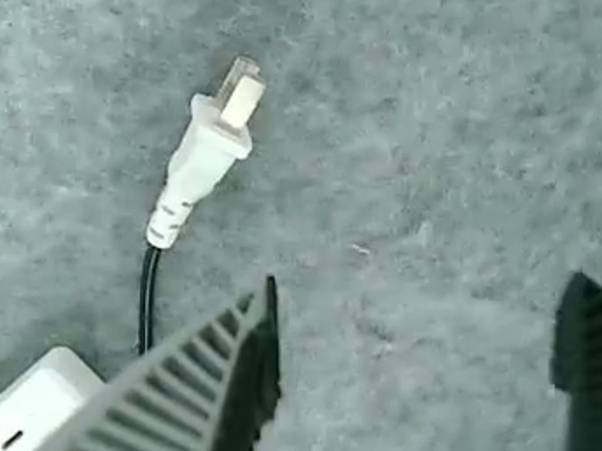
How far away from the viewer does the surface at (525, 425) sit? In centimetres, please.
Around 24.0 centimetres.
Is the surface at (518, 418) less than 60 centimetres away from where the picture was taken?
yep
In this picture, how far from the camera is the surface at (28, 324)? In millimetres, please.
The camera is 226 millimetres from the surface at (28, 324).
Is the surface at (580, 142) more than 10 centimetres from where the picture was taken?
yep
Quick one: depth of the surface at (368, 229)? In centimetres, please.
Somewhere near 22.3 centimetres.
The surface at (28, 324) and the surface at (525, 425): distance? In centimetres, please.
approx 14.7 centimetres
